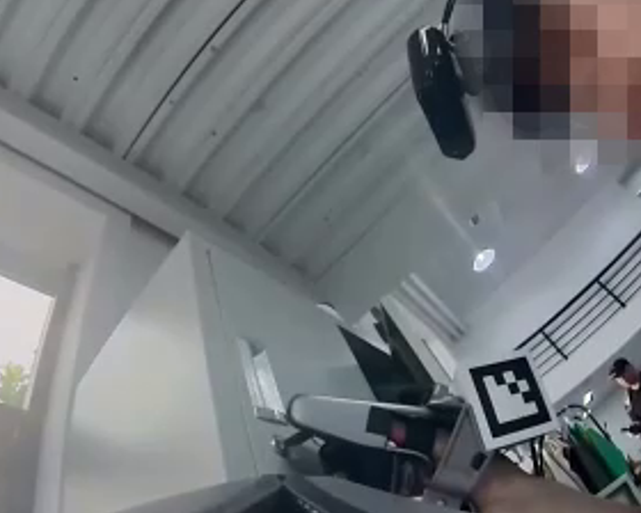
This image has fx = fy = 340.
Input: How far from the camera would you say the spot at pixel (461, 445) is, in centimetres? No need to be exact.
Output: Maybe 21 centimetres.
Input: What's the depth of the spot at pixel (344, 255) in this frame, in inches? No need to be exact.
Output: It's about 78 inches away.
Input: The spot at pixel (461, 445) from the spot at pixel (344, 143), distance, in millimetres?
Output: Roughly 1553 millimetres in a straight line.
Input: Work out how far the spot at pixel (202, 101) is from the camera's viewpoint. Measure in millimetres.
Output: Somewhere near 1289 millimetres.
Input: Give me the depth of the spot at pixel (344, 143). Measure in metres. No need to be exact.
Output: Looks like 1.61 metres.
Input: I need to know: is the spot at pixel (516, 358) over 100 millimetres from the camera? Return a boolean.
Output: True
